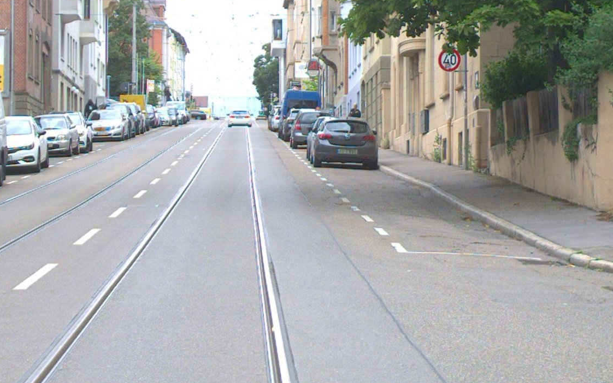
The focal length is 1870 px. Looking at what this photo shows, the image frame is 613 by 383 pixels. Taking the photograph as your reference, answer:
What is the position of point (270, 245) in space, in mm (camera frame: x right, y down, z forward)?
(-445, 656, 23220)

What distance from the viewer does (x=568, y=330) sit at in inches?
561

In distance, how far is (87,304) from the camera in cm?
1568

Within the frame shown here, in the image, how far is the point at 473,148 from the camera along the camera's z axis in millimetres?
47735

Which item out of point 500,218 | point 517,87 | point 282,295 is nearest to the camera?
point 282,295

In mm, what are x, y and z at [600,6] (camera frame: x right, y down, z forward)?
(5269, -3288, 33562)

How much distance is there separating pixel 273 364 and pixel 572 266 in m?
10.1

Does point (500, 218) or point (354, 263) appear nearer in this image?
point (354, 263)

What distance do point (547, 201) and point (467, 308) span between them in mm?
16530

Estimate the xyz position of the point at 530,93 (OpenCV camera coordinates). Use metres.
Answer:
(4.69, -2.04, 39.19)

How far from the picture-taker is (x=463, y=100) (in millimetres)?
50818

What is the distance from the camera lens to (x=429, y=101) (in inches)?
2339

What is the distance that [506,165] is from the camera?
4140 cm

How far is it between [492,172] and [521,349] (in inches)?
1174

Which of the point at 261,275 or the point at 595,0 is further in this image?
the point at 595,0

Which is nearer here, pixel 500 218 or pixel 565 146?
pixel 500 218

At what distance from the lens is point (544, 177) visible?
118ft

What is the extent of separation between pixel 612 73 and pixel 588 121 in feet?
7.48

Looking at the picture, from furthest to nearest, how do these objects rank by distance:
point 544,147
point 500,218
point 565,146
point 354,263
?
point 544,147 → point 565,146 → point 500,218 → point 354,263

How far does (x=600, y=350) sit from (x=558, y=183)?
21.5 m

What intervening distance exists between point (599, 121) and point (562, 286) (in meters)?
10.9

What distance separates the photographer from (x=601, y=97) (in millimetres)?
30722

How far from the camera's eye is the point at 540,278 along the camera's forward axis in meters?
19.2
